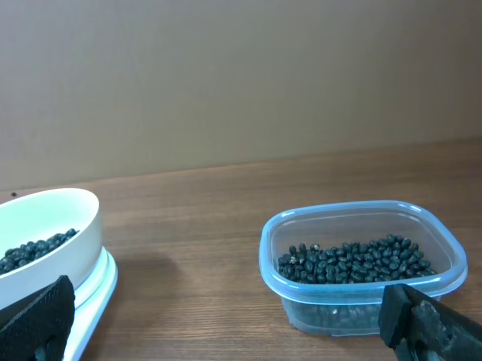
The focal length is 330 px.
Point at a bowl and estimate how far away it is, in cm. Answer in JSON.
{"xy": [332, 310], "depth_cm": 25.7}
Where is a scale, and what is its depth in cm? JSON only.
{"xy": [93, 292], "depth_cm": 33.9}
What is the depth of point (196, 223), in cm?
47.8
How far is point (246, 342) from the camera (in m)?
0.291
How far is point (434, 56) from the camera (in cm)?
52.5
